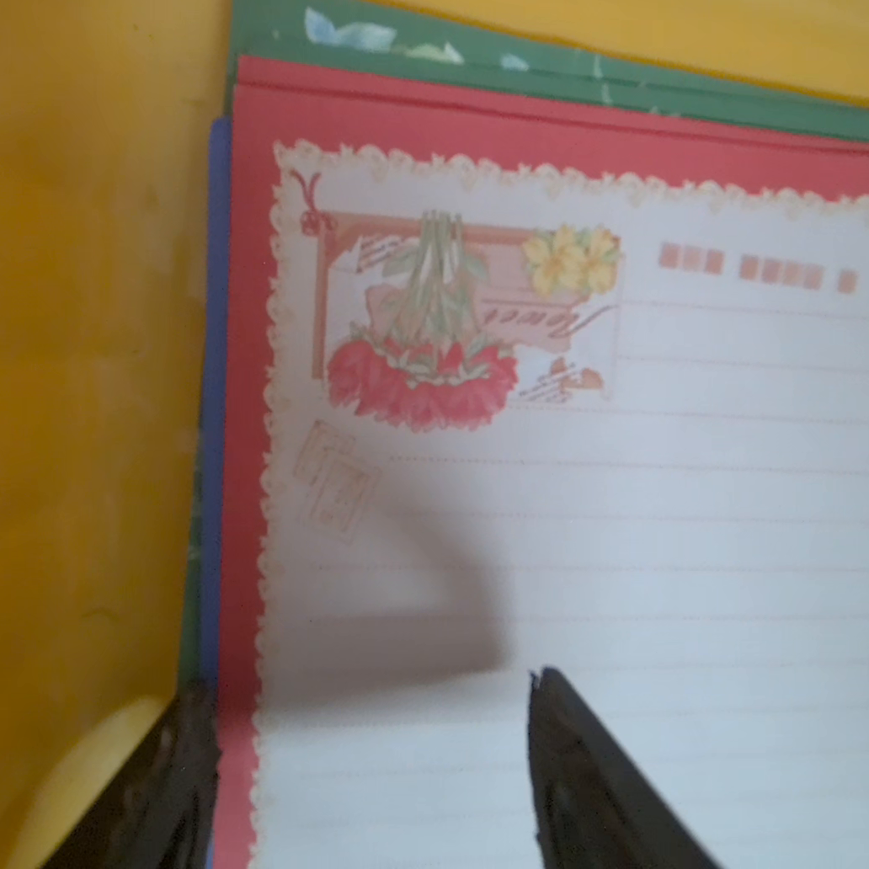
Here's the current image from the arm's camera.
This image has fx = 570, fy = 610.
[request] In the hand cam, gripper up or down to aim squarely at the paper @ 744,453?
[reply] up
[request] How far to the left or right of where the gripper is pointing is the paper @ 744,453, in inches? Leave out the unit. Count left as positive.
[reply] -2.6
[request] Compute the distance along the gripper's forward axis from the finger tips to the paper @ 744,453. Give it in inches. Leave out the unit.
[reply] 0.9
